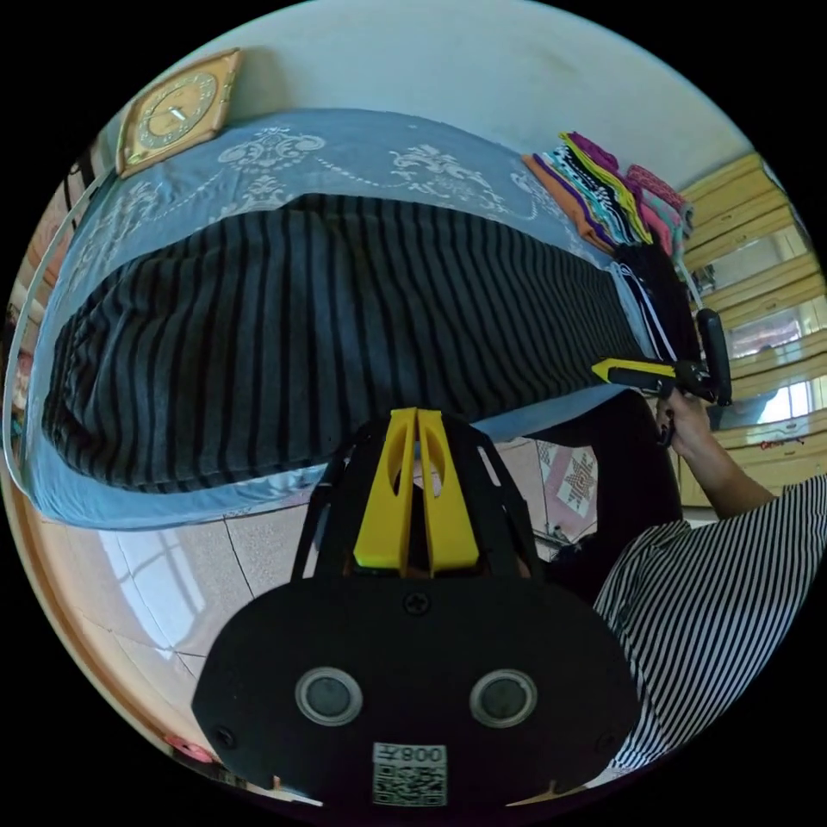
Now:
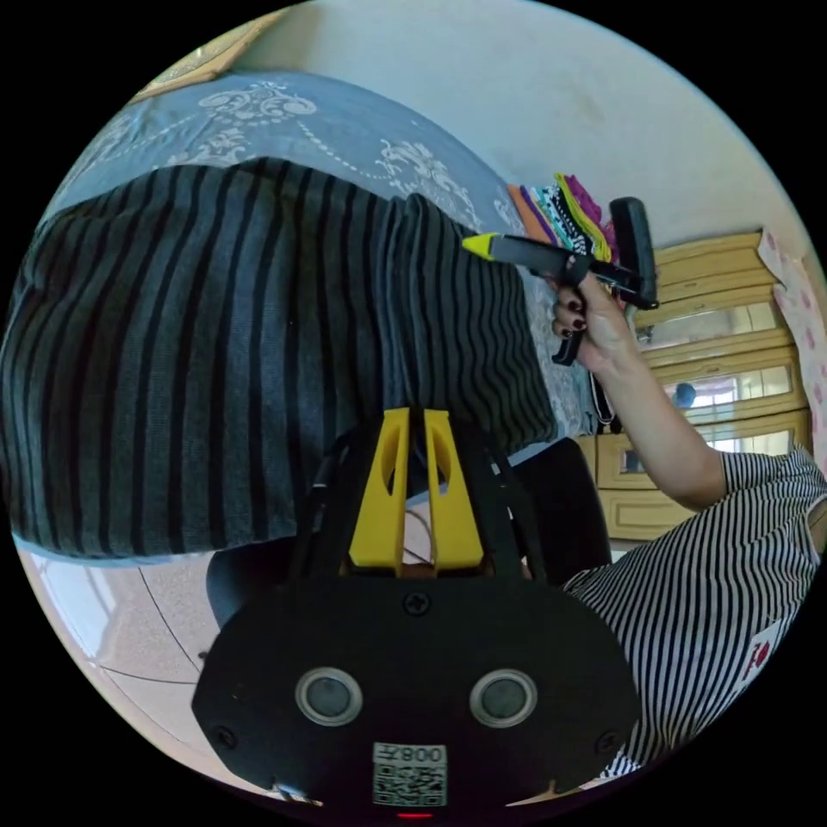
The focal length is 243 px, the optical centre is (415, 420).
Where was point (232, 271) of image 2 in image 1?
[308, 278]
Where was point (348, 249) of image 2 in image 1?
[388, 248]
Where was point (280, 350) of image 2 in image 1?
[352, 323]
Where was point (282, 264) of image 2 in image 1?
[342, 267]
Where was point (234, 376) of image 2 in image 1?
[323, 343]
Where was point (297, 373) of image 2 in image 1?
[367, 336]
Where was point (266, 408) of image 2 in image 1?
[348, 362]
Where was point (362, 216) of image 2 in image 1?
[392, 222]
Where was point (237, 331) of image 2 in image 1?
[320, 315]
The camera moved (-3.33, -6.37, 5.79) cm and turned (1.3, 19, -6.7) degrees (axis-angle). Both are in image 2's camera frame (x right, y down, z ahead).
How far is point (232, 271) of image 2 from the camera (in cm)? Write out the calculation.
In image 1: (308, 278)
Lens distortion: too large to triangulate
Depth by eye ≈ 14.3 cm
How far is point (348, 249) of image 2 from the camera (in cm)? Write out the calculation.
In image 1: (388, 248)
Lens distortion: too large to triangulate
Depth by eye ≈ 22.5 cm
